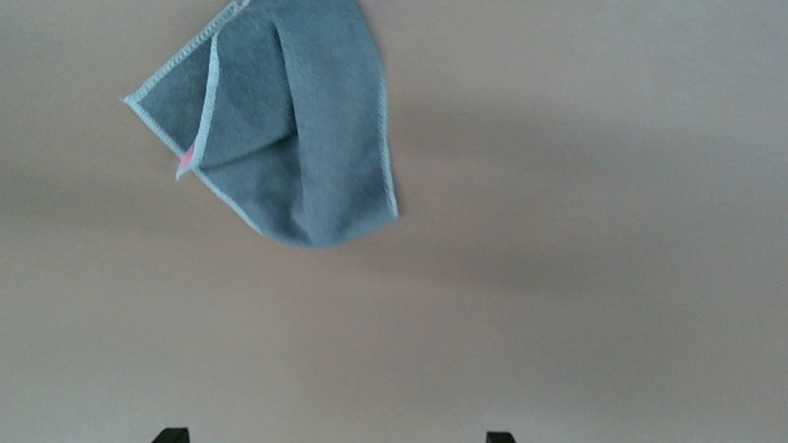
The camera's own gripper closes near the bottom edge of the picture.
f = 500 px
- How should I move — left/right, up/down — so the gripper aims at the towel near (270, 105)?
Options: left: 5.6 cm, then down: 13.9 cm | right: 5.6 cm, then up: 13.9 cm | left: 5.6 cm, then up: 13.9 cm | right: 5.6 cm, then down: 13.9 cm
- left: 5.6 cm, then up: 13.9 cm
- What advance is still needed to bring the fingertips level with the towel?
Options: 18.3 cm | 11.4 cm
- 18.3 cm
